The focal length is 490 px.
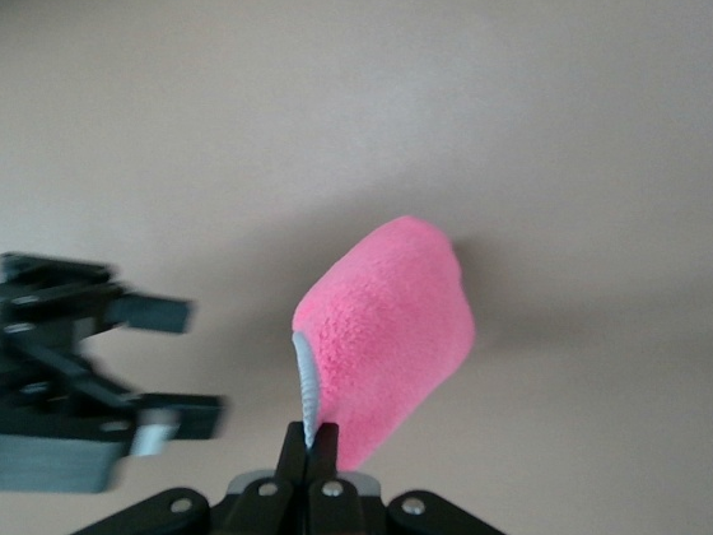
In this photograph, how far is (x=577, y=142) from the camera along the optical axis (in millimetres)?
483

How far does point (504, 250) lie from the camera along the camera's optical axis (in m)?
0.516

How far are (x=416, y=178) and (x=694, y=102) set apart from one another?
262mm

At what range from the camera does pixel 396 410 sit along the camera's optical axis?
0.180m

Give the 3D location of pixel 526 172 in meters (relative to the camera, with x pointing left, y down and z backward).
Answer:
(-0.171, -0.096, -0.499)

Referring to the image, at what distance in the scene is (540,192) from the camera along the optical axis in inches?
19.63

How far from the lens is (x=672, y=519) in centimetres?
51.2

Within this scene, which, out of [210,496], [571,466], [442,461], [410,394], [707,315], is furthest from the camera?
[210,496]

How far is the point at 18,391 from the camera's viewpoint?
0.877ft

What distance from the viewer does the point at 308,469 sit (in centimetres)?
12.9

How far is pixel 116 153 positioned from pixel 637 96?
0.594 m

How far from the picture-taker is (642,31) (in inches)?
17.94

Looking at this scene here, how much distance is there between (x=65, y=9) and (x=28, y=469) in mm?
602

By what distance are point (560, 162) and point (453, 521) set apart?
45.4cm

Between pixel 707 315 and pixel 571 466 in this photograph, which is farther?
pixel 571 466

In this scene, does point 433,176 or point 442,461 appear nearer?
point 433,176

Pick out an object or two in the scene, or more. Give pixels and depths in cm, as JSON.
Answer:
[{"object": "towel", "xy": [390, 336], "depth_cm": 18.2}]

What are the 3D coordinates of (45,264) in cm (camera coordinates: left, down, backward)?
(21.6, -0.2, -33.5)
